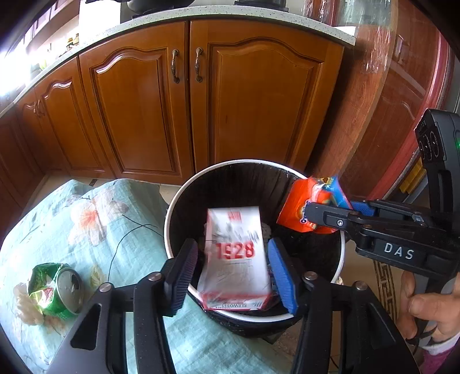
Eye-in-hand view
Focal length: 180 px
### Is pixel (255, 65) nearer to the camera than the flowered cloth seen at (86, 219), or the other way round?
The flowered cloth seen at (86, 219)

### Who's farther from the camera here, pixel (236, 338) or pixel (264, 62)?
Pixel (264, 62)

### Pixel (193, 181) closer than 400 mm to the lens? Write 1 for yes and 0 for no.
1

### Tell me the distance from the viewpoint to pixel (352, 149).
530 mm

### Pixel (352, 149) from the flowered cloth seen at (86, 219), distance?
745 mm

